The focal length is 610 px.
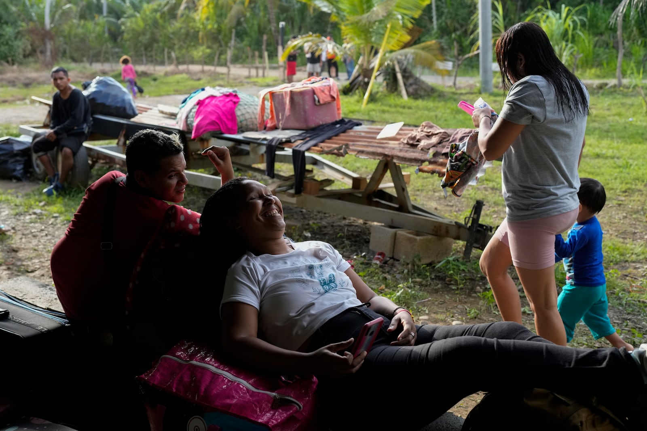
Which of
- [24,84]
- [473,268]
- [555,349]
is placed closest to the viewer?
[555,349]

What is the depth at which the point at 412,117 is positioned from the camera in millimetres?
12367

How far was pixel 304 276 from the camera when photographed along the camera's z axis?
242cm

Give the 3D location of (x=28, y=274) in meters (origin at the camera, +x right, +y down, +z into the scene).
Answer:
(-2.49, 0.50, 5.18)

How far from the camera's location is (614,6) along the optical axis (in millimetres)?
21438

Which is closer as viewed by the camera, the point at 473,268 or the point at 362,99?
the point at 473,268

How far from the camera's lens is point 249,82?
21.7 metres

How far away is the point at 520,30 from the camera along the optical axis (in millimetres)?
2729

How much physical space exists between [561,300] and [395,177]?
7.68ft

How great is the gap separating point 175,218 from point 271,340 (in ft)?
2.19

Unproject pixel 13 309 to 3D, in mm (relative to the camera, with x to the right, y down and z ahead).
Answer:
(-1442, 437, 2846)

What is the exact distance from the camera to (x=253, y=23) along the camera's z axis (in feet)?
90.8

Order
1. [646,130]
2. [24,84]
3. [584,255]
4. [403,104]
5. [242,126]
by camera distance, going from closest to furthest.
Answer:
[584,255], [242,126], [646,130], [403,104], [24,84]

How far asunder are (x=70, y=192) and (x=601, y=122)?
926 centimetres

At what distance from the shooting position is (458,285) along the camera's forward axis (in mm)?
4824

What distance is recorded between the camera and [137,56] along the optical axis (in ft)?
93.6

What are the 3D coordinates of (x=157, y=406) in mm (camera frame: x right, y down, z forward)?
(-614, 710, 2264)

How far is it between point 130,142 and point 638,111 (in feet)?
38.9

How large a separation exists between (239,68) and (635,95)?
1789 centimetres

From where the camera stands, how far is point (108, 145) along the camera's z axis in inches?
334

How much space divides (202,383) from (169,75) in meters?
24.3

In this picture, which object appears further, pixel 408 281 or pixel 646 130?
pixel 646 130

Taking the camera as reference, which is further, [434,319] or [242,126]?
[242,126]
